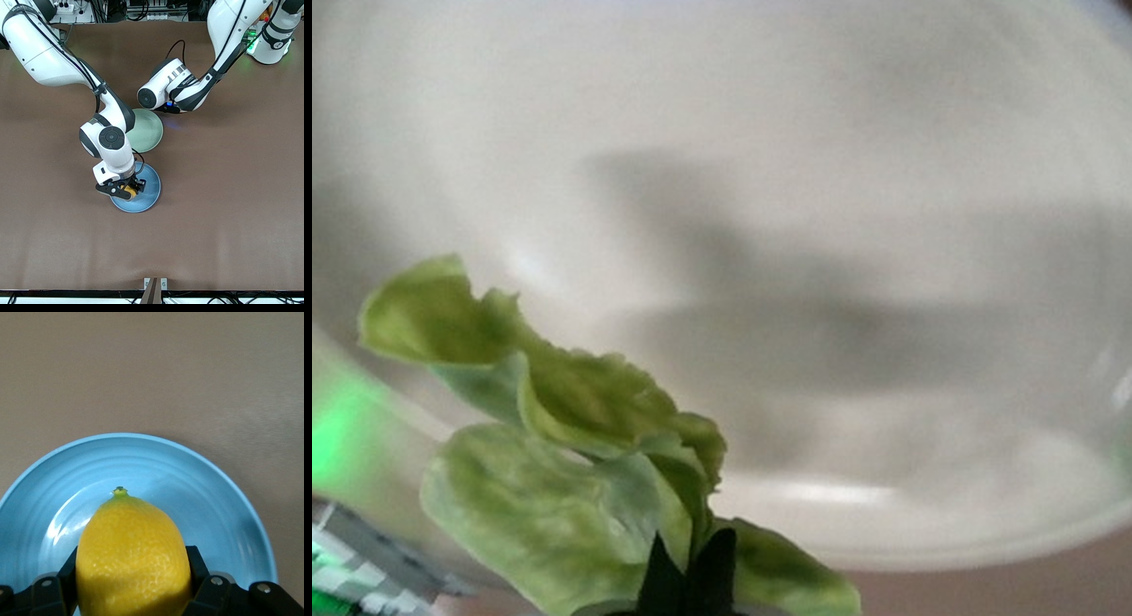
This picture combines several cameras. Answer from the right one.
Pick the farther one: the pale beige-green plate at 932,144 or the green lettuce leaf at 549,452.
green lettuce leaf
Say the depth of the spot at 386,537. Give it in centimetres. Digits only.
47.0
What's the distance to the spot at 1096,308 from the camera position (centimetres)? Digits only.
13.9
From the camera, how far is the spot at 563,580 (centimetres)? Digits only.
16.3
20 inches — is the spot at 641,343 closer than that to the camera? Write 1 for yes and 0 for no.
1
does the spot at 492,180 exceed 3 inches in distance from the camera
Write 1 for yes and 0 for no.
1
